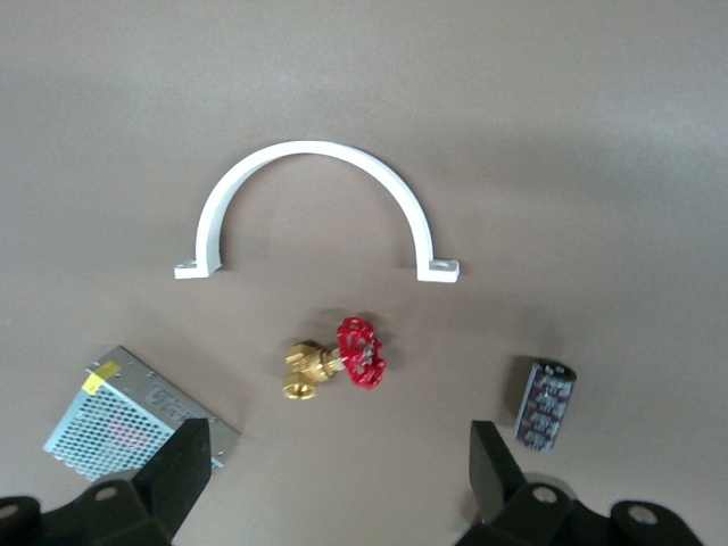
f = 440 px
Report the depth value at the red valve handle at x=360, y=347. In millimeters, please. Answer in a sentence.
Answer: The red valve handle at x=360, y=347 lies at roughly 302 mm from the camera.
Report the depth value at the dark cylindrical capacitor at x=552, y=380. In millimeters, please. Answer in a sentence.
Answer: The dark cylindrical capacitor at x=552, y=380 lies at roughly 301 mm from the camera.
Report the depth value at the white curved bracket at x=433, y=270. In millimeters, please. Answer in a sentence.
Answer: The white curved bracket at x=433, y=270 lies at roughly 290 mm from the camera.
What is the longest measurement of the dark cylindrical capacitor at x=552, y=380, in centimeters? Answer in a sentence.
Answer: The span of the dark cylindrical capacitor at x=552, y=380 along its longest direction is 6.5 cm.
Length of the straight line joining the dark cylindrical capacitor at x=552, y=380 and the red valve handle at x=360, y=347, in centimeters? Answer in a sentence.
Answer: The direct distance between the dark cylindrical capacitor at x=552, y=380 and the red valve handle at x=360, y=347 works out to 13.4 cm.
